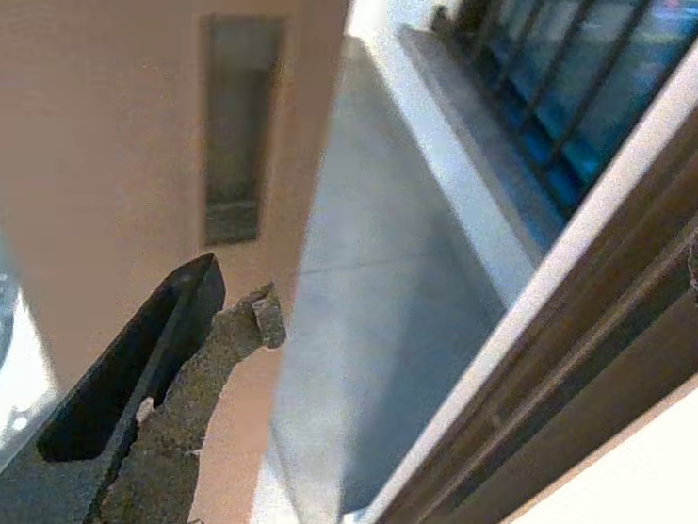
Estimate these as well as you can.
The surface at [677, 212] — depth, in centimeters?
32.2 centimeters
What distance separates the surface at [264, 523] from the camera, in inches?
44.0 inches
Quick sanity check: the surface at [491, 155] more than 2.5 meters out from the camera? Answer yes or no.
no
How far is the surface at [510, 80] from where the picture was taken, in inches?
52.9 inches
